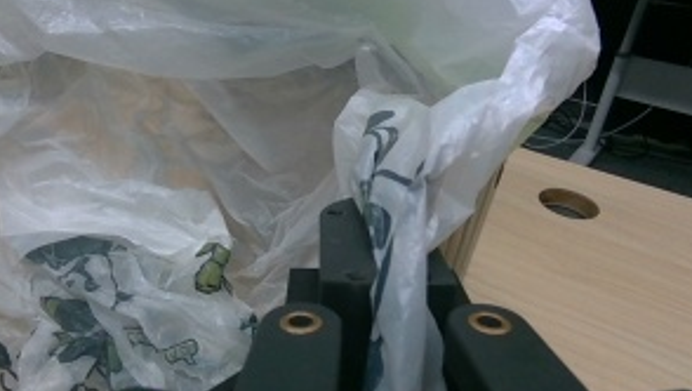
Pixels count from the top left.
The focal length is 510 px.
Tell me the distance from the camera to the spot at pixel [648, 316]. -> 33.6 centimeters
What's the camera depth reading for the spot at pixel [335, 57]? -> 17.7 centimeters
closer one? the spot at pixel [57, 356] / the spot at pixel [549, 236] -> The spot at pixel [57, 356]
Determine the distance from the spot at pixel [57, 356] to the spot at pixel [648, 316]. -> 34.0 centimeters
Between the spot at pixel [342, 41] and the spot at pixel [154, 180], how much farther out is the latter? -> 4.4 centimeters
